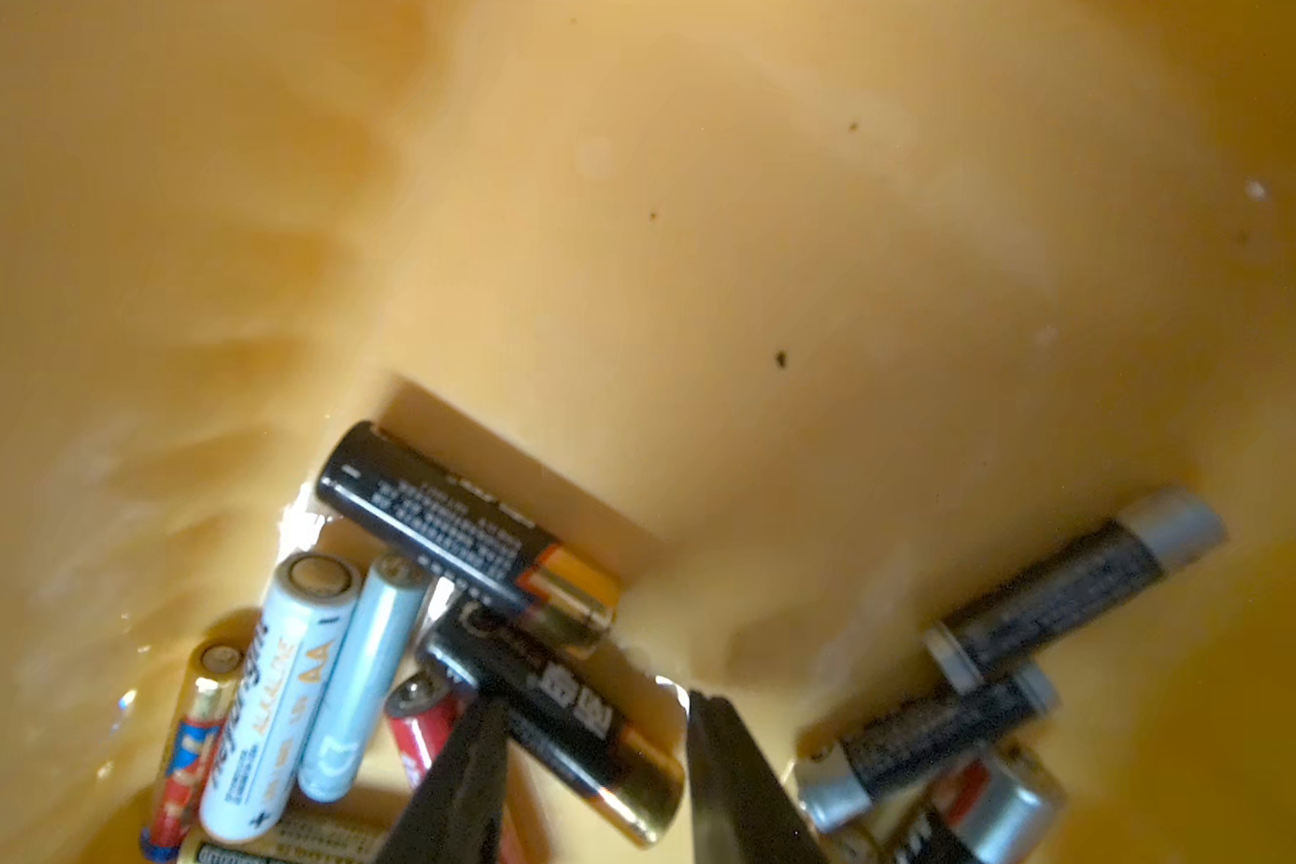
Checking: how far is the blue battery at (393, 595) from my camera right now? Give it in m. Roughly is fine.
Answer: approx. 0.10 m
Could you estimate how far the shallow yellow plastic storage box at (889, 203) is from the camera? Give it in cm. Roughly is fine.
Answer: approx. 9 cm
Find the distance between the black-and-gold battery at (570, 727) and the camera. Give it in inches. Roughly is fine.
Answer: approx. 4 in
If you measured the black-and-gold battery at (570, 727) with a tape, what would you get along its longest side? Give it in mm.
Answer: approx. 49 mm
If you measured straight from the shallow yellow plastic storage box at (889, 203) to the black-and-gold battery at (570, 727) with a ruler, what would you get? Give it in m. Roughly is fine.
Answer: approx. 0.09 m
